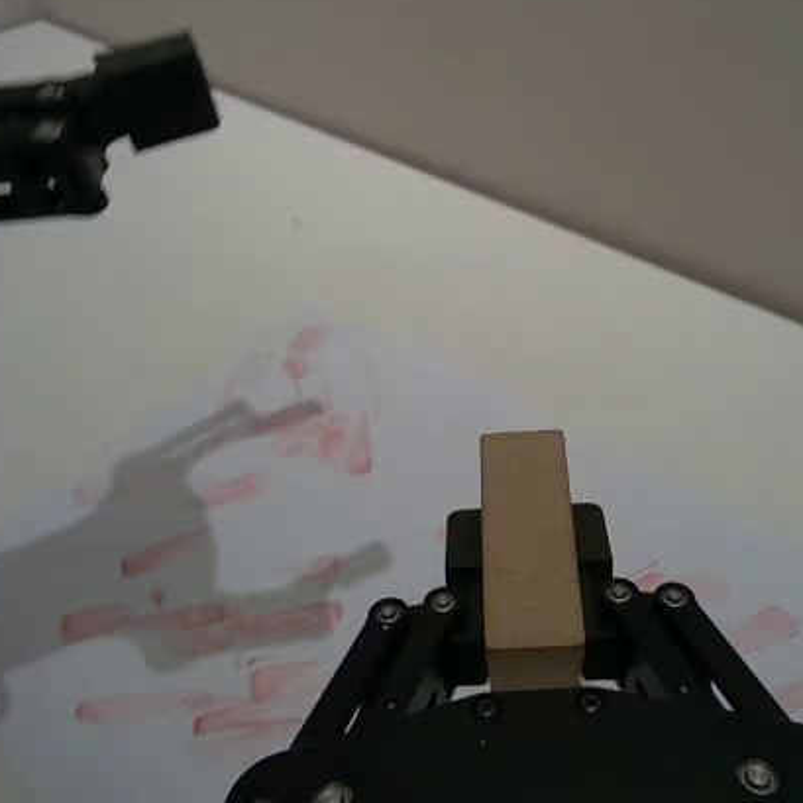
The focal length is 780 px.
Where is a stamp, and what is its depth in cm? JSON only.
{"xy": [525, 548], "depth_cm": 14.7}
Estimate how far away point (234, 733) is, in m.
0.239
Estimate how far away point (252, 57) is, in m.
0.544
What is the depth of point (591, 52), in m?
0.375
